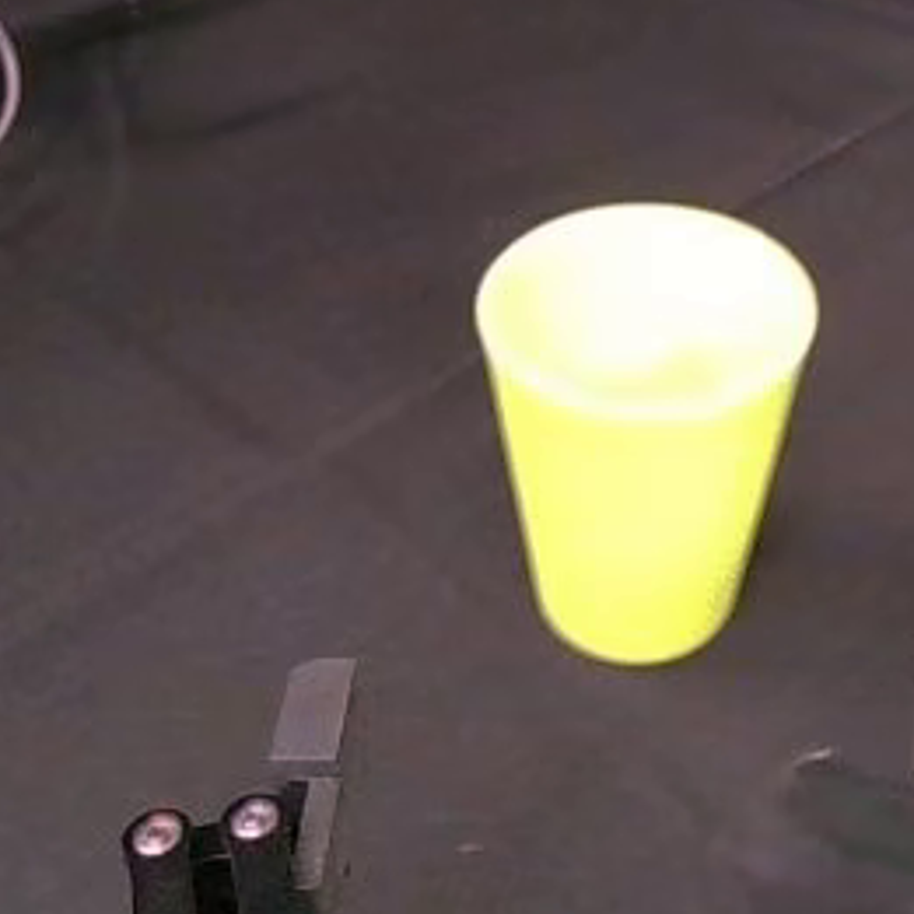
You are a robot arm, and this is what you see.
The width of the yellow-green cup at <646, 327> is 6 centimetres.
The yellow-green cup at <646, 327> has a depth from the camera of 29 centimetres.
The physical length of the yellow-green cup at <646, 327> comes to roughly 9 centimetres.
